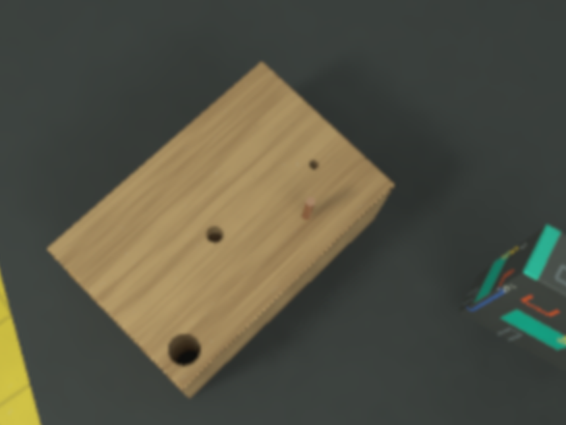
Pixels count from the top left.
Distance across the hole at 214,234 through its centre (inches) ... 0.4 inches
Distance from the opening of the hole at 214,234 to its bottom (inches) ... 0.5 inches
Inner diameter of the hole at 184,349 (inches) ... 0.7 inches
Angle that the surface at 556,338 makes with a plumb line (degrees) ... 0 deg
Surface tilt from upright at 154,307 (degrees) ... 90 deg
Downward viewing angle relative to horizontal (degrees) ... 70 deg
